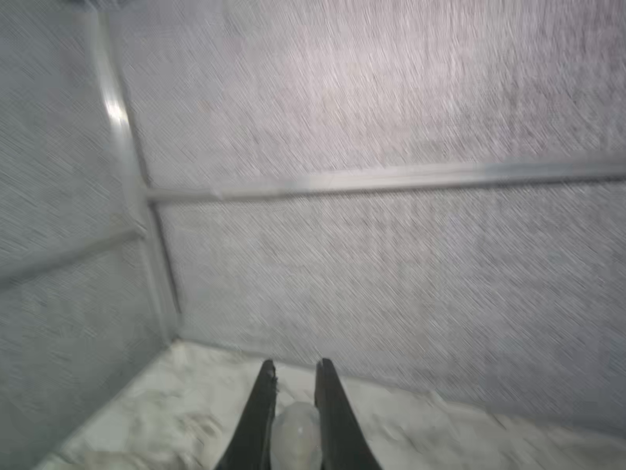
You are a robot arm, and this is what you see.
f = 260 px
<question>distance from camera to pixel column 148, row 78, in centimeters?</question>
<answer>~64.6 centimetres</answer>
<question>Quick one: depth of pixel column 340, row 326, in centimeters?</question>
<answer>~70.3 centimetres</answer>
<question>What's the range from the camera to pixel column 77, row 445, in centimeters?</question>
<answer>~54.6 centimetres</answer>
